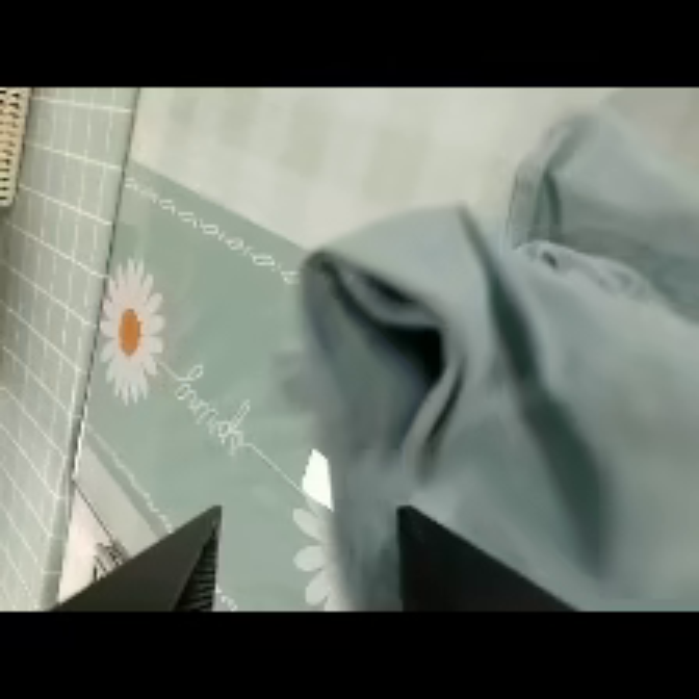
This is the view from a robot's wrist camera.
which one is more distant pixel (92, 126) or pixel (244, 413)
pixel (92, 126)
Is pixel (63, 516) less than 0.46 m away from where the picture was taken? (yes/no)
No.
In this image, is pixel (148, 257) over 0.3 m away from the camera? (yes/no)
Yes.
Need depth of pixel (198, 429) from the camera. Use m.
0.521
Tell me how far into the scene pixel (110, 385) sits, measured from the camera. Use m.
0.637
Depth to pixel (88, 123), please. Use m.
0.630
